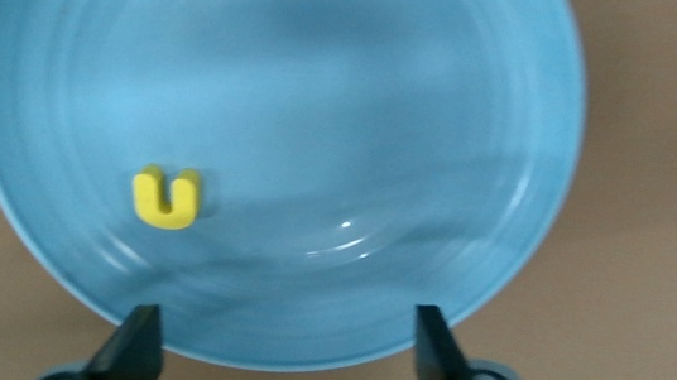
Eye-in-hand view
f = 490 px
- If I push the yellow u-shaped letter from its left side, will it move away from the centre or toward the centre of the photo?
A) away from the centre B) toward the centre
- B
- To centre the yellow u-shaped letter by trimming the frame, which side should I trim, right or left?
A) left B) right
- B
